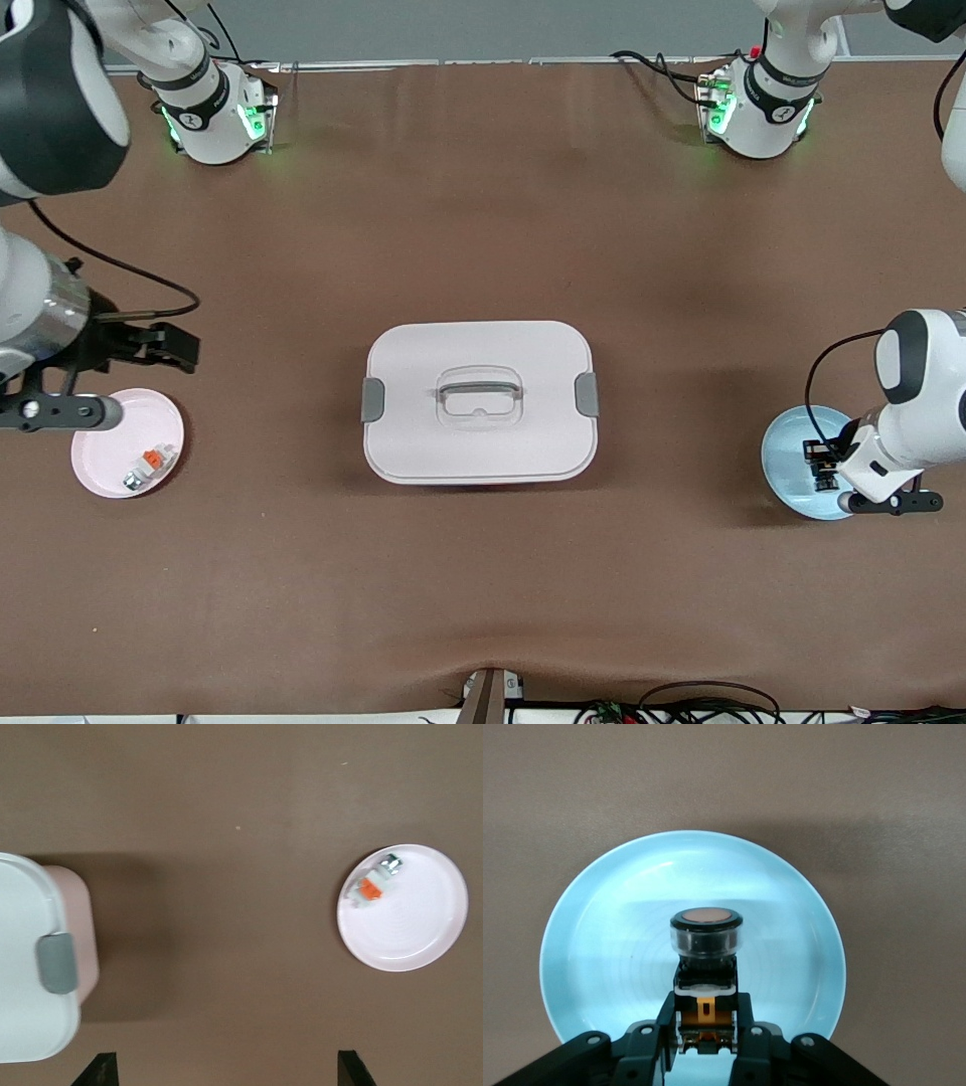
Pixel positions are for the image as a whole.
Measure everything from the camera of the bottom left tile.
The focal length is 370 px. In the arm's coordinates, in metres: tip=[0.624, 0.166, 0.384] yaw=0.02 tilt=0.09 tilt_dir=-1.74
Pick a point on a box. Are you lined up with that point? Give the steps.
Box: pixel (0, 969)
Where the gripper would land: (246, 909)
Offset right in the picture ≈ -0.263 m
Offset up in the picture ≈ -0.035 m
Picture right, in the arm's axes = (cos(yaw), sin(yaw)) = (cos(0.02), sin(0.02)) = (1.000, 0.020)
Picture up, in the arm's axes = (-sin(yaw), cos(yaw)) = (-0.020, 1.000)
Move = offset right * picture right + offset up * picture up = -0.263 * (1.000, 0.020) + (-0.035) * (-0.020, 1.000) = (-0.262, -0.040) m
Goal = tip + move = (0.624, 0.166) + (-0.262, -0.040) = (0.362, 0.126) m
Distance to move = sqrt((-0.262)^2 + (-0.040)^2) = 0.265 m
Lined up (within 0.02 m)? 0.265 >= 0.02, so no
